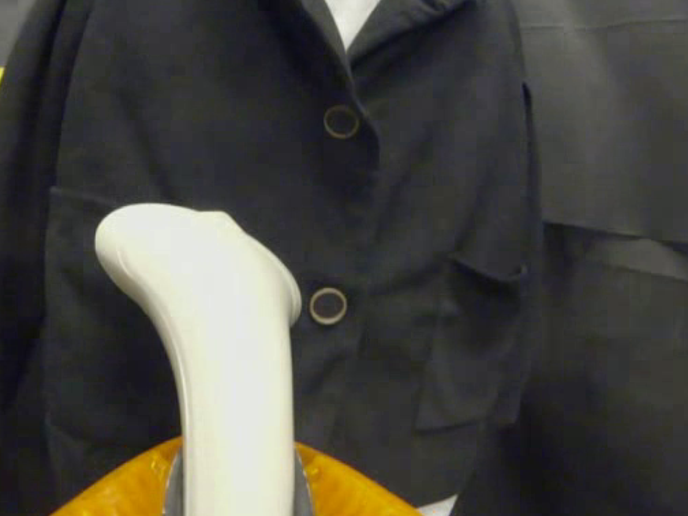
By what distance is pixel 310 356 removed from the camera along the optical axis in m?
0.267

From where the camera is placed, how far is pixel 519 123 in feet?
1.162

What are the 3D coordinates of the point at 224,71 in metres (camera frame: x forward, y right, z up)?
(0.235, -0.066, 0.129)

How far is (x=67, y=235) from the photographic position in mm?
208

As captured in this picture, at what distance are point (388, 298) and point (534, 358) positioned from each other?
469 mm

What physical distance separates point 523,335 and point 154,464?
0.319m

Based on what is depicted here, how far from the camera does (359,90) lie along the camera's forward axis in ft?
0.901

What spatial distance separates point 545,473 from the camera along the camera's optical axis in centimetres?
57.9

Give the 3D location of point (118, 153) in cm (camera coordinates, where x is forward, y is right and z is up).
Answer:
(21.8, -12.4, 6.9)

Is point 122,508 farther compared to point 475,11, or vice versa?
point 475,11

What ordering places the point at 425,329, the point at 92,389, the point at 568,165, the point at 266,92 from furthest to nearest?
the point at 568,165 > the point at 425,329 > the point at 266,92 > the point at 92,389

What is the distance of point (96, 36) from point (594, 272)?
0.658 m

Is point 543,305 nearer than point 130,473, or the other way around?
point 130,473

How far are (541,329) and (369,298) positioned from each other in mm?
471

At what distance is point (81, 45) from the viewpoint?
0.206m

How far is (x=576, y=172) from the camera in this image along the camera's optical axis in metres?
0.588

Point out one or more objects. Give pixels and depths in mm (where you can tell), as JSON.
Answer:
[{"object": "jacket", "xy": [209, 112], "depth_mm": 234}, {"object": "steamer", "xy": [225, 426]}]

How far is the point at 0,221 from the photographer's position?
20.9 cm
